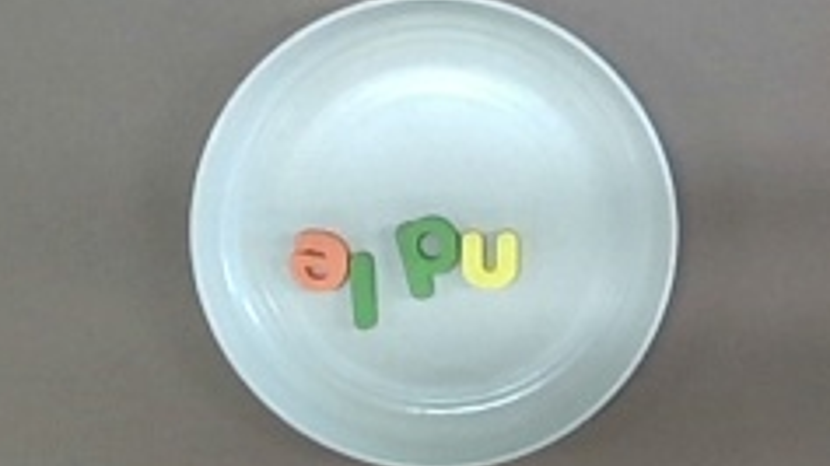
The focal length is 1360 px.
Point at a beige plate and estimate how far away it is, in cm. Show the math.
Position in the image: (439, 124)
Opposite edges: (190, 233), (677, 233)
Size in the image = 677 - 190 = 487 px
Physical size ~ 19.9 cm
Distance = focal length * physical size / size in the image = 1360 * 19.9 / 487 = 55.6 cm
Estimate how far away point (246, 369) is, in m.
0.558
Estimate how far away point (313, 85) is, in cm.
56.2
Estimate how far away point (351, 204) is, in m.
0.571
